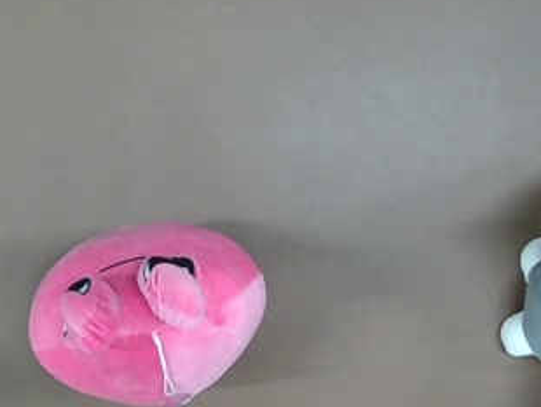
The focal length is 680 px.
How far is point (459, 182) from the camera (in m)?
0.624
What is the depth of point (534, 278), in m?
0.590
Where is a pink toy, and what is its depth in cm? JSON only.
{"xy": [145, 313], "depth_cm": 46.3}
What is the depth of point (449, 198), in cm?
62.5
